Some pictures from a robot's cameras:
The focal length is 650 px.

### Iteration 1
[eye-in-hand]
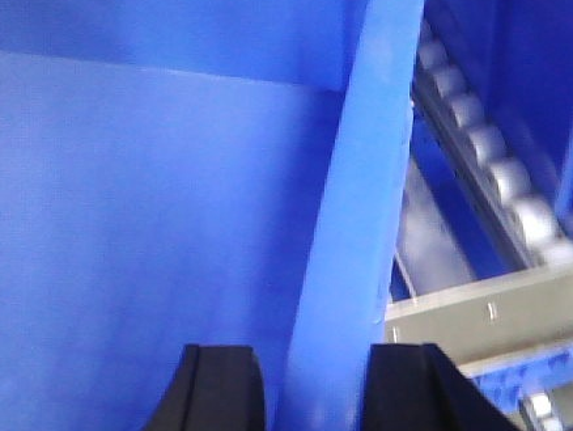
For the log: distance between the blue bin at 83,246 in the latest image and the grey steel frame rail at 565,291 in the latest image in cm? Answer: 27.3
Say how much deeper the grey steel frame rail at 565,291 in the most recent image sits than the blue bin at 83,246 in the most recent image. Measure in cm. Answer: 5.2

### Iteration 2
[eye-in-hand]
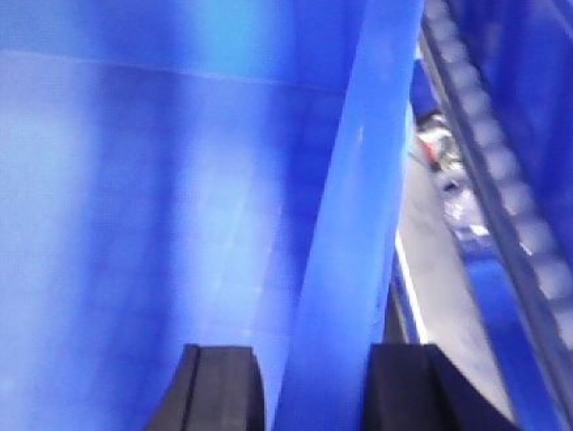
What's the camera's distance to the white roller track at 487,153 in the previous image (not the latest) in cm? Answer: 44.4

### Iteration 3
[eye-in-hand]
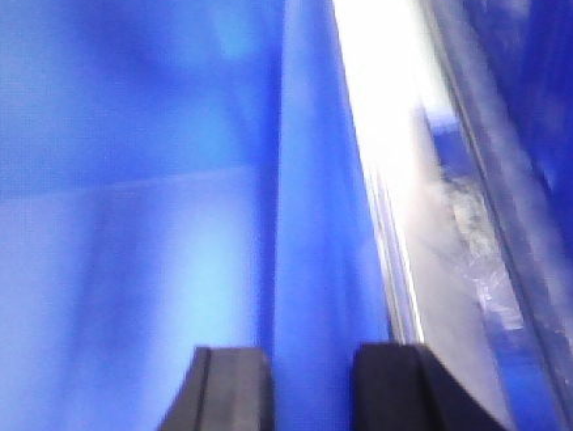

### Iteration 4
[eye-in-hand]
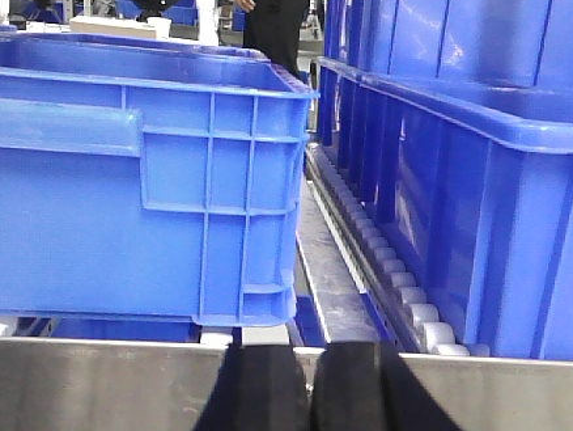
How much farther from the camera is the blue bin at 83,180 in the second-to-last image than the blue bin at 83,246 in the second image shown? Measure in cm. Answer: 6.0
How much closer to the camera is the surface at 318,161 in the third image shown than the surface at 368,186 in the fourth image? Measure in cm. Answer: 61.9
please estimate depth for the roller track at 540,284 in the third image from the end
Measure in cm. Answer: 40.6
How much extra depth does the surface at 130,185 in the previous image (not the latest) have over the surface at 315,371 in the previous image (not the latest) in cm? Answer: 28.1
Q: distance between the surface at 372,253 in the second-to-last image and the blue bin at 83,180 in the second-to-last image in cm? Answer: 24.5
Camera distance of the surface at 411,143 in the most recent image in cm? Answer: 59.6
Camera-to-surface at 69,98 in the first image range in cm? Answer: 37.5
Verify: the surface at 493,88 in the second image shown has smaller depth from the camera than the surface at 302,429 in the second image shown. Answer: No.
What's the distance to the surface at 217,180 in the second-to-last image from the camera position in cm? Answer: 39.4
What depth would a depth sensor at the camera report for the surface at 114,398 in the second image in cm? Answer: 29.0
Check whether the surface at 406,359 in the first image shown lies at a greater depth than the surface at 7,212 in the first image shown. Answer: No.
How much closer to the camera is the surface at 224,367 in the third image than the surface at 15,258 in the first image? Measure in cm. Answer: 22.2
